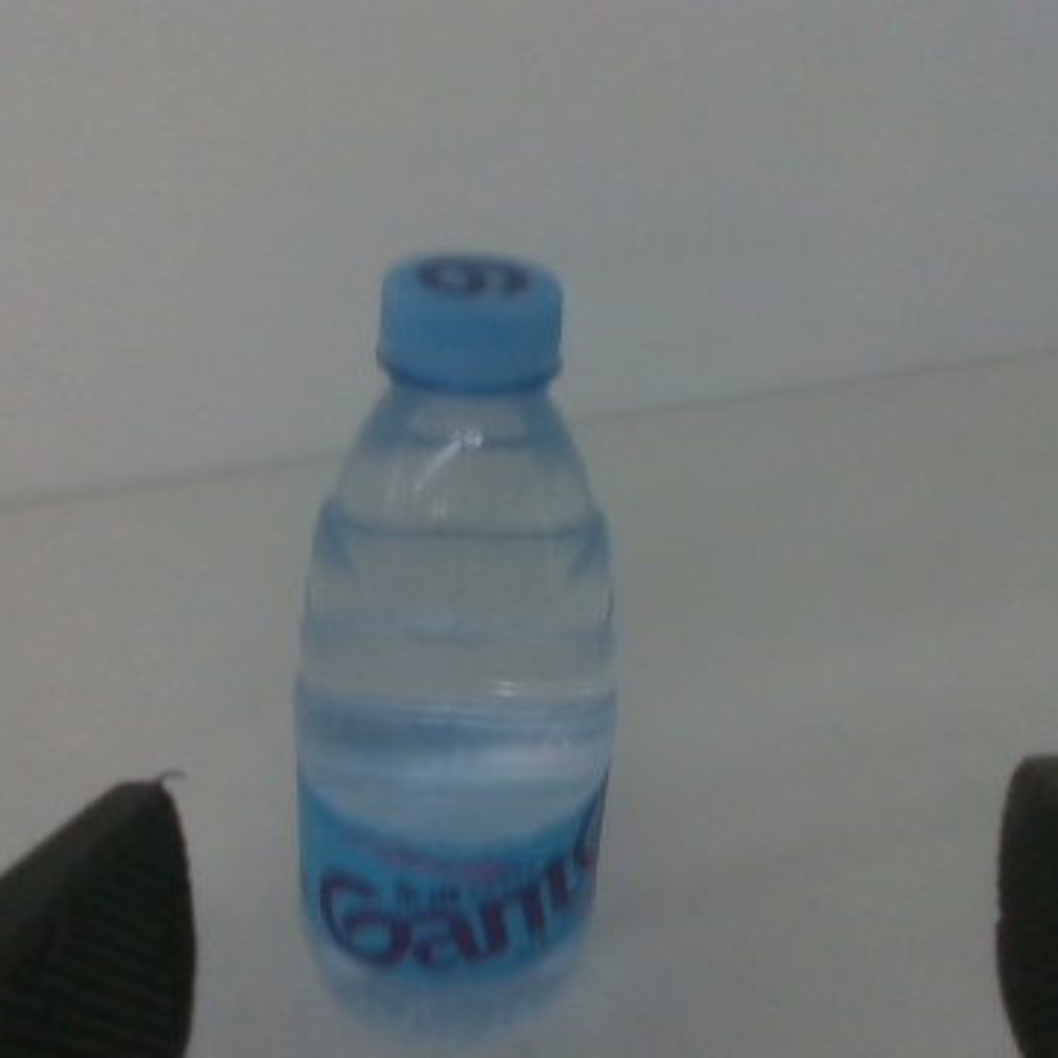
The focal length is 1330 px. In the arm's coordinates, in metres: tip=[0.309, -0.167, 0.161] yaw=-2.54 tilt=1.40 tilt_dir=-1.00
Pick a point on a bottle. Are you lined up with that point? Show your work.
Bottle: at (480, 483)
Where the gripper would land if lowered vertically: below the picture
Error right in the picture ≈ -0.011 m
Error up in the picture ≈ 0.111 m
Picture right, in the arm's axes = (cos(yaw), sin(yaw)) = (cos(-2.54), sin(-2.54)) = (-0.824, -0.566)
Picture up, in the arm's axes = (-sin(yaw), cos(yaw)) = (0.566, -0.824)
Move = error right × picture right + error up × picture up = -0.011 × (-0.824, -0.566) + 0.111 × (0.566, -0.824) = (0.072, -0.085) m
New position = tip + move = (0.309, -0.167) + (0.072, -0.085) = (0.381, -0.252) m
Length of the move = √(0.072² + (-0.085)²) = 0.111 m
Lined up (within 0.02 m)? 0.111 ≥ 0.02, so no
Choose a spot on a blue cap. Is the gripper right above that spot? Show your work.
Blue cap: at (468, 307)
Where the gripper would land if lowered vertically: below the picture
Error right in the picture ≈ -0.016 m
Error up in the picture ≈ 0.109 m
Picture right, in the arm's axes = (cos(yaw), sin(yaw)) = (cos(-2.54), sin(-2.54)) = (-0.824, -0.566)
Picture up, in the arm's axes = (-sin(yaw), cos(yaw)) = (0.566, -0.824)
Move = error right × picture right + error up × picture up = -0.016 × (-0.824, -0.566) + 0.109 × (0.566, -0.824) = (0.075, -0.081) m
New position = tip + move = (0.309, -0.167) + (0.075, -0.081) = (0.384, -0.248) m
Length of the move = √(0.075² + (-0.081)²) = 0.110 m
Lined up (within 0.02 m)? 0.110 ≥ 0.02, so no
